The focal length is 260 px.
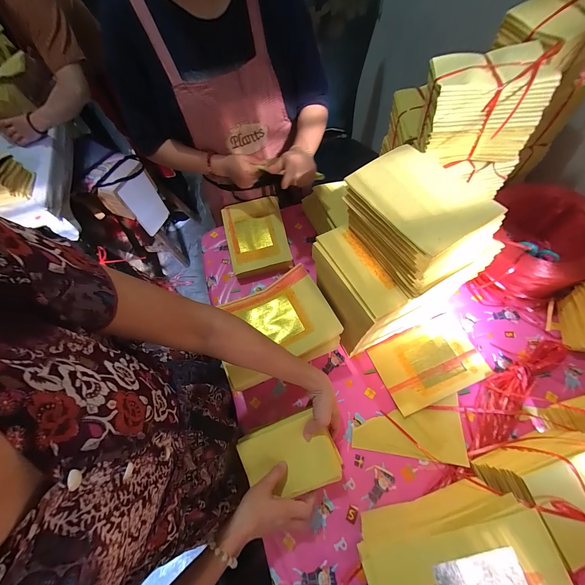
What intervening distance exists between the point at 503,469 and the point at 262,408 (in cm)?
44.6

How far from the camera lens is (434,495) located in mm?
472

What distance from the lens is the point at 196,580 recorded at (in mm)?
327

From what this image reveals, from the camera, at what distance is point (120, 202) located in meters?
1.162

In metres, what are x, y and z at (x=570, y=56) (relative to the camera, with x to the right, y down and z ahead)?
(0.479, -0.406, 0.452)

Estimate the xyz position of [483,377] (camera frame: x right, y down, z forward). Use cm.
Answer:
(41.9, 18.7, 57.6)

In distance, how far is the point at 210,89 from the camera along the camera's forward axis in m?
0.574

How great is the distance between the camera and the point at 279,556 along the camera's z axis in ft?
1.559

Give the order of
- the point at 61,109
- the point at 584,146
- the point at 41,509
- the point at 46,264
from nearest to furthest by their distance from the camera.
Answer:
the point at 41,509 → the point at 46,264 → the point at 584,146 → the point at 61,109

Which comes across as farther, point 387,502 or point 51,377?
point 387,502

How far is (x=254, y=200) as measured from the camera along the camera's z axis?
78.2 centimetres

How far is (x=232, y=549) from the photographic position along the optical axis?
35.6cm

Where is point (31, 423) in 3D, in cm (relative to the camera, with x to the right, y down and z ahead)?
(-16.6, 8.4, 16.7)

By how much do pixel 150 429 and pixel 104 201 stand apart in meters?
1.265

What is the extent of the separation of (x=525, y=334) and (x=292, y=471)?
61.1cm

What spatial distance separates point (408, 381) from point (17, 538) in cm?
60.8

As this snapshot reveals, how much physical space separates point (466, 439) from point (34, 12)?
1.626 m

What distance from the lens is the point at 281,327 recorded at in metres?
0.524

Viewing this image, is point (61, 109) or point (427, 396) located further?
point (61, 109)

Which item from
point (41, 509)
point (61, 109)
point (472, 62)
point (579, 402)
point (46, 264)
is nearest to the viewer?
point (41, 509)

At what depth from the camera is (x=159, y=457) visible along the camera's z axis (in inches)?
10.58

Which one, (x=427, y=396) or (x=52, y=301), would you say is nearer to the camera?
(x=52, y=301)

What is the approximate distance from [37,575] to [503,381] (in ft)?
2.393
